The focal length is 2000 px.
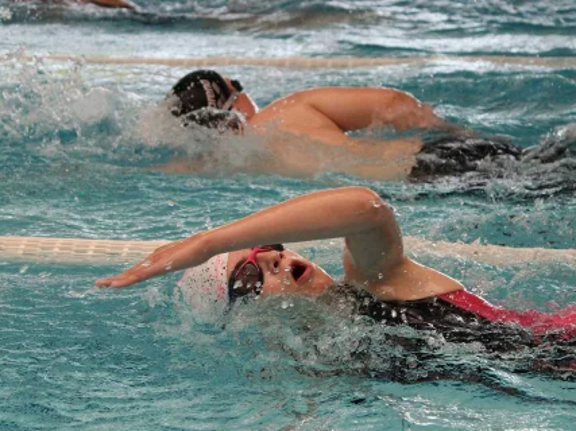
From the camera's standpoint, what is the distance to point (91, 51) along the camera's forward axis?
1513cm

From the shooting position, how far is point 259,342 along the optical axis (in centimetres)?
562

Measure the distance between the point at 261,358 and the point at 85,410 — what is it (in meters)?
0.57

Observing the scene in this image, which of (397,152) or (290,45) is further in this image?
(290,45)

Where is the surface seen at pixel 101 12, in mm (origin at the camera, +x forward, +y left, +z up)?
(17739, 1647, 1797)

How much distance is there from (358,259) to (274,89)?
24.2 feet

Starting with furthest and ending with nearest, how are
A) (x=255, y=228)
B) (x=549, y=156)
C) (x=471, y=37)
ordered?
(x=471, y=37) → (x=549, y=156) → (x=255, y=228)

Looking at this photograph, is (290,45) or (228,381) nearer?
(228,381)

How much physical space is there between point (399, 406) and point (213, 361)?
72 centimetres

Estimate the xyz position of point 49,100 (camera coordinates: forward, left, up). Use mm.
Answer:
(10527, 1253, 605)

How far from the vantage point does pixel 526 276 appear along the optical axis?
6.69m

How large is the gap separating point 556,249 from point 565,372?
7.05ft

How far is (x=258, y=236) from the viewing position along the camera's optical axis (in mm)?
4678

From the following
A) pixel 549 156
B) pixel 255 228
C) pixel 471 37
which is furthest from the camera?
pixel 471 37

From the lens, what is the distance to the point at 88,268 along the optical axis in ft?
23.4

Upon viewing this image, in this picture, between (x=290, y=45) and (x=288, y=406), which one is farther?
(x=290, y=45)

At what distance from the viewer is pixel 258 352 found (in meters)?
5.58

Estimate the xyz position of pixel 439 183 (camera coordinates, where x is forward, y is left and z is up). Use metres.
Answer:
(8.40, -0.64, 0.13)

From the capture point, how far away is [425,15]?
16.9m

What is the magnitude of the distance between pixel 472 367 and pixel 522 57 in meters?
8.64

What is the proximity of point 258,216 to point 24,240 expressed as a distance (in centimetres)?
288

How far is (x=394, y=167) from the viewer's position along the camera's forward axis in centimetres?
866

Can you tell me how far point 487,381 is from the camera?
5.13 metres
